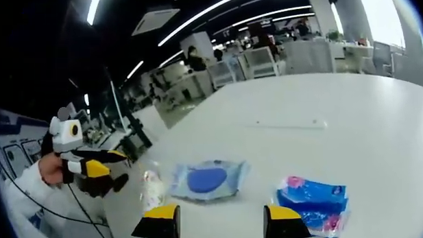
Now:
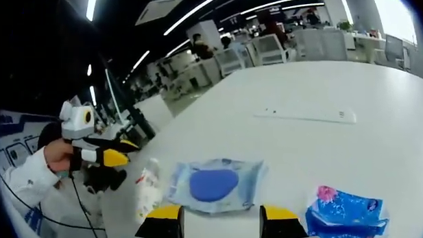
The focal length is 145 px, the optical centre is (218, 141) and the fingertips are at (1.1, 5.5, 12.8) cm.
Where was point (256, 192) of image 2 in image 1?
[240, 182]
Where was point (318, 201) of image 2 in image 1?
[288, 187]
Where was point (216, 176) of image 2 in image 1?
[210, 173]
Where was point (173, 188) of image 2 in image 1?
[174, 184]
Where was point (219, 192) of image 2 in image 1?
[213, 184]
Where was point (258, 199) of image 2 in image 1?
[242, 187]
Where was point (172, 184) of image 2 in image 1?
[173, 181]
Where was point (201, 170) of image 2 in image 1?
[197, 169]
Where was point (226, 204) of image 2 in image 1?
[218, 193]
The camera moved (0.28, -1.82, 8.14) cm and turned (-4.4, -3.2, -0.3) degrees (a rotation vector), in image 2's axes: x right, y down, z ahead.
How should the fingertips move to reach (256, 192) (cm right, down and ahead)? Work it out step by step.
Same point in image 1: (240, 182)
Lens distortion: too large to triangulate
Estimated depth ≈ 20.6 cm
Right of the camera ≈ 5.9 cm
Down from the camera ≈ 7.8 cm
Offset = (right, down, depth) - fingertips = (5.9, 7.8, 20.6) - (1.1, 5.5, 12.8) = (4.8, 2.3, 7.8) cm
Between the fingers? no
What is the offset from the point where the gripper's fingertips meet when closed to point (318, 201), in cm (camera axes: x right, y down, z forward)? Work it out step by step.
Same point in image 1: (288, 187)
Lens distortion: too large to triangulate
Estimated depth ≈ 16.1 cm
Right of the camera ≈ 14.7 cm
Down from the camera ≈ 8.9 cm
Offset = (right, down, depth) - fingertips = (14.7, 8.9, 16.1) - (1.1, 5.5, 12.8) = (13.6, 3.4, 3.3) cm
Between the fingers? no
